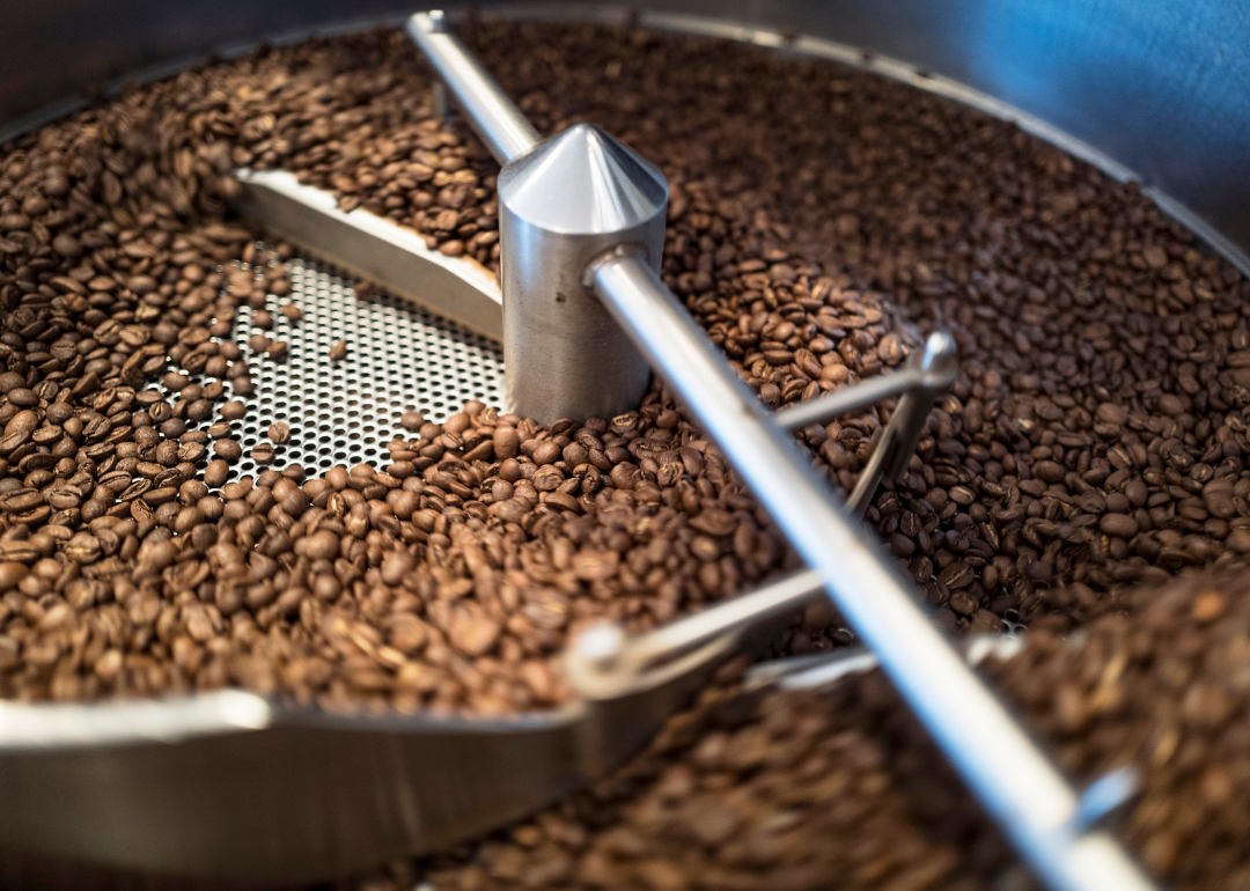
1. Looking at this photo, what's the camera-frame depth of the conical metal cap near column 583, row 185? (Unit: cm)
42.8
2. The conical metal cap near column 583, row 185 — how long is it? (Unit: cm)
6.5
